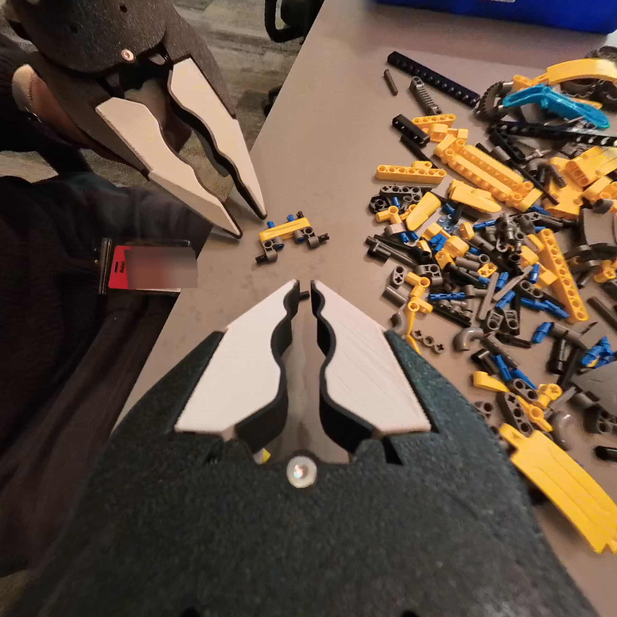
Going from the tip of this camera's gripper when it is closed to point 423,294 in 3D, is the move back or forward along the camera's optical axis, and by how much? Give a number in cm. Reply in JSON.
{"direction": "forward", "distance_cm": 3.1}

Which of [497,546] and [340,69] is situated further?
[340,69]

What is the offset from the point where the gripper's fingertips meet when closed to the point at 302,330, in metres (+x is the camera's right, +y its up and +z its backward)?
(-0.004, -0.029, -0.023)

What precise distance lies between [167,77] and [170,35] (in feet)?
0.069

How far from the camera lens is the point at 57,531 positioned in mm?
234

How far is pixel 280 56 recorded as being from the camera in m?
1.456

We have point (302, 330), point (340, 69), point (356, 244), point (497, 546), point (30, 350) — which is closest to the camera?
point (497, 546)

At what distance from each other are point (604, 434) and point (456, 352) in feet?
0.302

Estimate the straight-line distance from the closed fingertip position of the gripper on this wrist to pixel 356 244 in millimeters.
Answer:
68

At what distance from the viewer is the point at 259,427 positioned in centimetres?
6.8

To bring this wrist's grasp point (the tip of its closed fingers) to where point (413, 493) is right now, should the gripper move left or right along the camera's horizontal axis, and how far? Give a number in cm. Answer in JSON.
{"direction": "right", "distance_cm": 2.0}

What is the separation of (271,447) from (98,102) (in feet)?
0.732

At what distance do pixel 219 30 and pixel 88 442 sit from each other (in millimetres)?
2196

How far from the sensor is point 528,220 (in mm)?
189

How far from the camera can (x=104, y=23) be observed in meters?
0.144

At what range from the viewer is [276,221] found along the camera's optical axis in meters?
0.205

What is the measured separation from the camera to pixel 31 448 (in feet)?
0.783

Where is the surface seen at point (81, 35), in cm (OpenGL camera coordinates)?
(-12.3, 14.8, -14.0)

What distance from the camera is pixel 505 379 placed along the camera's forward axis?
16.1 cm

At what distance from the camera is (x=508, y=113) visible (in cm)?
24.0

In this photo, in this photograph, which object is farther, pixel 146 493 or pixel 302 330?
pixel 302 330

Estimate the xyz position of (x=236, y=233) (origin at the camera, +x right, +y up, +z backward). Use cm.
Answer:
(-5.2, 5.5, -18.9)

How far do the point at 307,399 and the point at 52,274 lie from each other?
0.271 metres

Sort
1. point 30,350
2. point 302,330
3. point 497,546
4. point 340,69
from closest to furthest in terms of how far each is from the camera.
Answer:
point 497,546 → point 302,330 → point 30,350 → point 340,69

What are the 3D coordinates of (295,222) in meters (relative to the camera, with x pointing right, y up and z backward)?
(-0.010, 0.065, -0.195)

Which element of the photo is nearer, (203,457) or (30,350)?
(203,457)

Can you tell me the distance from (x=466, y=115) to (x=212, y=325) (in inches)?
11.71
